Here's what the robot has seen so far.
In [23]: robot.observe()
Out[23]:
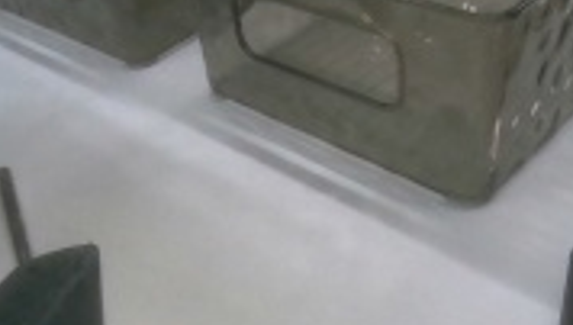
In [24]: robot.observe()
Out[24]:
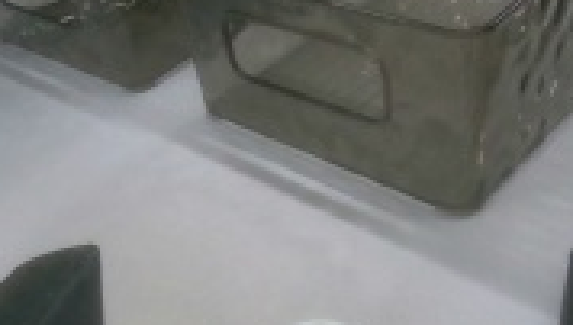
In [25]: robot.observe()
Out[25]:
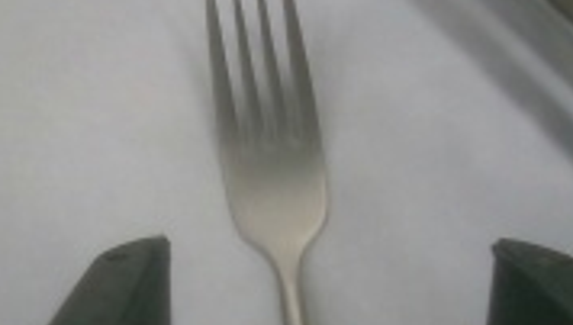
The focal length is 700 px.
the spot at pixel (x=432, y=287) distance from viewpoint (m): 0.162
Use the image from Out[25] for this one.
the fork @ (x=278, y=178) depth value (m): 0.169
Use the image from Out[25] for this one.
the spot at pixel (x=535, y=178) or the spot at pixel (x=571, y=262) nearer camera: spot at pixel (x=571, y=262)
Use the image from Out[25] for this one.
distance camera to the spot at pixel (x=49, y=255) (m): 0.166
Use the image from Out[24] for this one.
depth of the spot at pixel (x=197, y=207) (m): 0.295
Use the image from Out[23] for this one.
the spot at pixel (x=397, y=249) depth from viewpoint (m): 0.251
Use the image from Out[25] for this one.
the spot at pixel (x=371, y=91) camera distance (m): 0.173
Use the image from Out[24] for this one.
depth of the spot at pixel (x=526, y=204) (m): 0.271
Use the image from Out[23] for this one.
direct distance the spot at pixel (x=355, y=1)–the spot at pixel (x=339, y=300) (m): 0.102
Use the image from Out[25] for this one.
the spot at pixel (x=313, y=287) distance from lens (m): 0.163
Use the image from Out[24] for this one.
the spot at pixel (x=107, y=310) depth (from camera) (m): 0.253
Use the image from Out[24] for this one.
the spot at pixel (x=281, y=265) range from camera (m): 0.261
